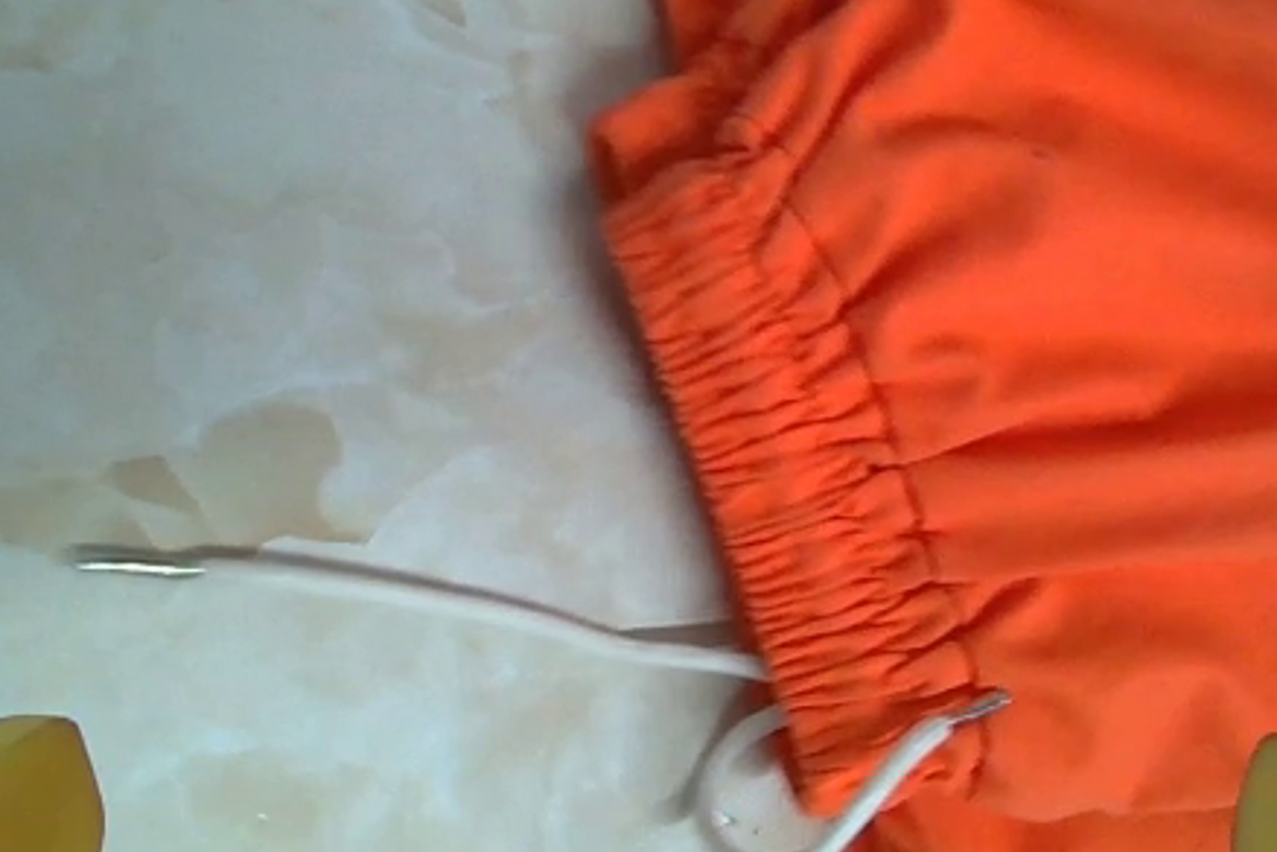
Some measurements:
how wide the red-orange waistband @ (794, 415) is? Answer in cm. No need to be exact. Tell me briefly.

The red-orange waistband @ (794, 415) measures 4 cm across.

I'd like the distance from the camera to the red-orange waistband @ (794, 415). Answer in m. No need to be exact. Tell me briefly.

The red-orange waistband @ (794, 415) appears at a camera distance of 0.24 m.

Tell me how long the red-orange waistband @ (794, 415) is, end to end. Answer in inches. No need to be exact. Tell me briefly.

Along its longest axis, the red-orange waistband @ (794, 415) measures 6 in.

